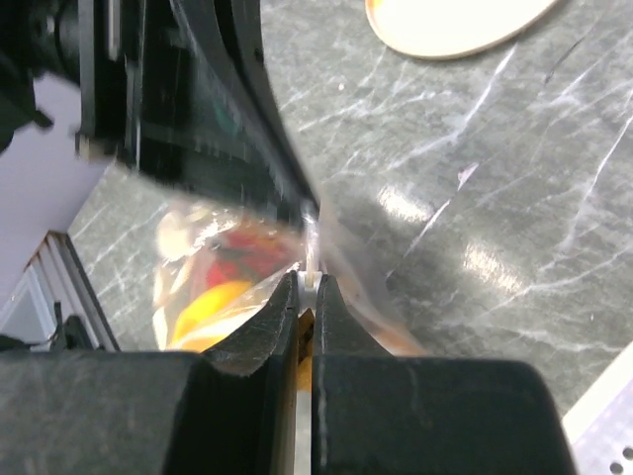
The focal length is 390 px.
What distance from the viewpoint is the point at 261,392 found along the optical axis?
5.3cm

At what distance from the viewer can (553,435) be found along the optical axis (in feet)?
0.098

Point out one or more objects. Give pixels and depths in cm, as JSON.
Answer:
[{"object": "white zipper", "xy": [311, 252], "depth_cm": 15.3}]

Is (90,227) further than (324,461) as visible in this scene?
Yes

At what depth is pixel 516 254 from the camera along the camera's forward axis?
0.294m

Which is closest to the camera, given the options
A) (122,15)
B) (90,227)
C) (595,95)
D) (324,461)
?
(324,461)

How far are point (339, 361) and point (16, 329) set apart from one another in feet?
2.723

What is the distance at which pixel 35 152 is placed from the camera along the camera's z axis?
59.5 cm

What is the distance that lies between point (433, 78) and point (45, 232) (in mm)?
690

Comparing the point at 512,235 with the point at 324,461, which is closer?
the point at 324,461

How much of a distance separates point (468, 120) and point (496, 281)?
14.3cm

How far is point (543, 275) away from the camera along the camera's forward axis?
0.281 m

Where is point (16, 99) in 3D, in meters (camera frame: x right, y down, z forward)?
(-0.161, -0.071, 0.202)

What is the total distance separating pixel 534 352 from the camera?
27.2 centimetres

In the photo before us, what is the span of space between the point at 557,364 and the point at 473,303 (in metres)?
0.068

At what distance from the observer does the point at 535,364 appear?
0.270 meters

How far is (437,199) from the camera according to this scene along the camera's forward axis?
33.7 centimetres

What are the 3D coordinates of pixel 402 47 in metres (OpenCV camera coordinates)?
(0.077, -0.186, 0.382)
